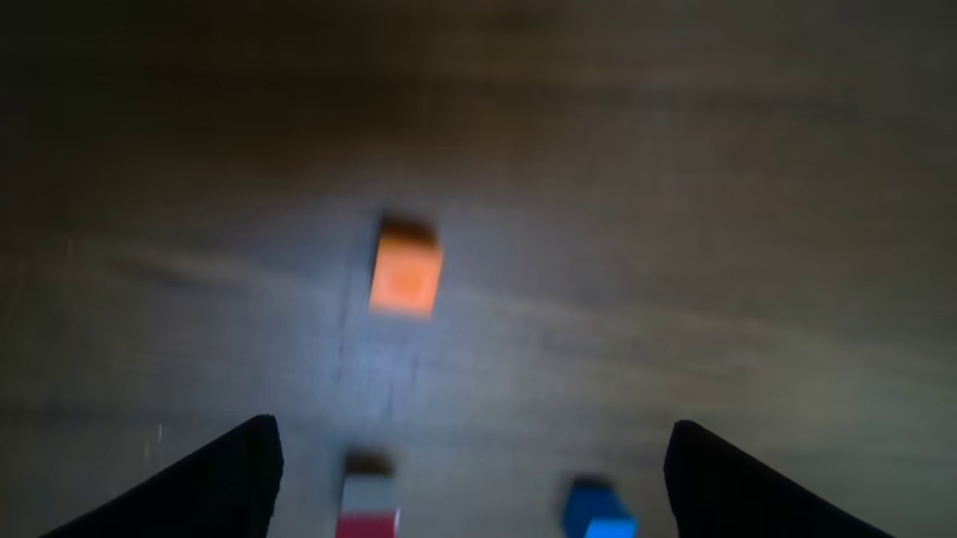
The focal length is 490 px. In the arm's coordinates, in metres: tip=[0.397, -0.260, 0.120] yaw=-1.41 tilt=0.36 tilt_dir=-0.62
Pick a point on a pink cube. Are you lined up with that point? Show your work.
Pink cube: pixel (368, 505)
Where the gripper would land: (420, 305)
Error right in the picture: about -0.025 m
Error up in the picture: about -0.094 m
Picture right, in the arm's axes = (cos(yaw), sin(yaw)) = (cos(-1.41), sin(-1.41)) = (0.160, -0.987)
Picture up, in the arm's axes = (-sin(yaw), cos(yaw)) = (0.987, 0.160)
Move = error right * picture right + error up * picture up = -0.025 * (0.160, -0.987) + (-0.094) * (0.987, 0.160) = (-0.097, 0.010) m
Target = tip + move = (0.397, -0.260) + (-0.097, 0.010) = (0.300, -0.250) m
Distance to move = sqrt((-0.097)^2 + 0.010^2) = 0.098 m
Lined up (within 0.02 m)? 0.098 >= 0.02, so no
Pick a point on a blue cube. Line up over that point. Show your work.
Blue cube: pixel (601, 511)
Where the gripper would land: (420, 305)
Error right in the picture: about 0.090 m
Error up in the picture: about -0.115 m
Picture right, in the arm's axes = (cos(yaw), sin(yaw)) = (cos(-1.41), sin(-1.41)) = (0.160, -0.987)
Picture up, in the arm's axes = (-sin(yaw), cos(yaw)) = (0.987, 0.160)
Move = error right * picture right + error up * picture up = 0.090 * (0.160, -0.987) + (-0.115) * (0.987, 0.160) = (-0.099, -0.107) m
Target = tip + move = (0.397, -0.260) + (-0.099, -0.107) = (0.298, -0.367) m
Distance to move = sqrt((-0.099)^2 + (-0.107)^2) = 0.146 m
Lined up before moving (within 0.02 m)? 0.146 >= 0.02, so no
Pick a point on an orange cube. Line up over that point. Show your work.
Orange cube: pixel (405, 272)
Where the gripper would land: (420, 305)
Error right in the picture: about -0.006 m
Error up in the picture: about 0.014 m
Picture right, in the arm's axes = (cos(yaw), sin(yaw)) = (cos(-1.41), sin(-1.41)) = (0.160, -0.987)
Picture up, in the arm's axes = (-sin(yaw), cos(yaw)) = (0.987, 0.160)
Move = error right * picture right + error up * picture up = -0.006 * (0.160, -0.987) + 0.014 * (0.987, 0.160) = (0.013, 0.008) m
Target = tip + move = (0.397, -0.260) + (0.013, 0.008) = (0.410, -0.252) m
Distance to move = sqrt(0.013^2 + 0.008^2) = 0.015 m
Lined up before moving (within 0.02 m)? 0.015 < 0.02, so yes
